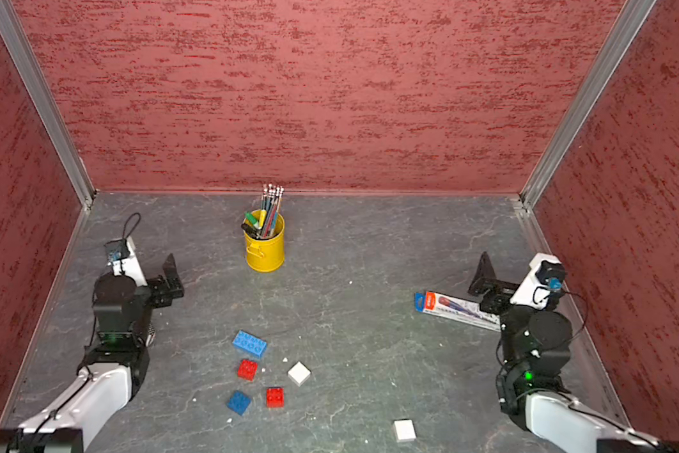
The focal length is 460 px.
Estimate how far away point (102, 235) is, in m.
1.154
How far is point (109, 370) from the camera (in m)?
0.612
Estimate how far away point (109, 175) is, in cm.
122.8
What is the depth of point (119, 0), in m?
0.878
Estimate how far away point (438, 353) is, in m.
0.951
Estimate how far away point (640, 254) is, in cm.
88.7
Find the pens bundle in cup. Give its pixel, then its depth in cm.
(261, 224), 101.8 cm
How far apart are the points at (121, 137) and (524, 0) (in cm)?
91.1
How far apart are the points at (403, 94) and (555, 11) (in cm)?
31.6
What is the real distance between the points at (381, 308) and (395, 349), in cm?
9.8
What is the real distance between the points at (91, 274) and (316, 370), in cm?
56.3
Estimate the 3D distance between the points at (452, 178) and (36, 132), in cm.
102.0
